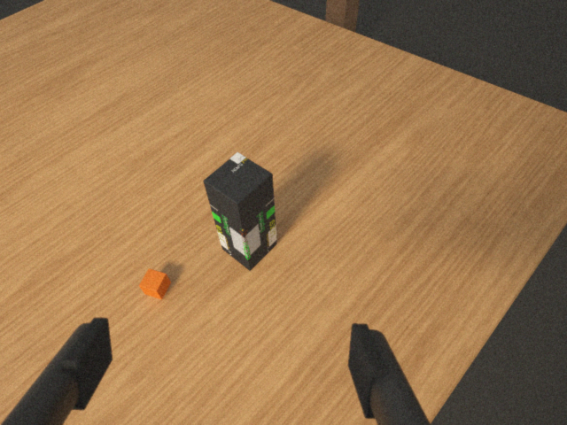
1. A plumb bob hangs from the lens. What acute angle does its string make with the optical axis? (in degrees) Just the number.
36
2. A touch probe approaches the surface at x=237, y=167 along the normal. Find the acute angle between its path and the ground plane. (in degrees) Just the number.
90
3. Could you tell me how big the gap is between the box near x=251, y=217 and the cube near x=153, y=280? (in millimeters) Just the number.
71
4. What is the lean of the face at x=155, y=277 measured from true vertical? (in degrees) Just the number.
90
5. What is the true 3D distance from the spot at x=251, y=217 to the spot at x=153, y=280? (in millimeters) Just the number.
137
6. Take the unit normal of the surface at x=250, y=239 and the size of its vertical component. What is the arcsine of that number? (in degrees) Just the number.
0
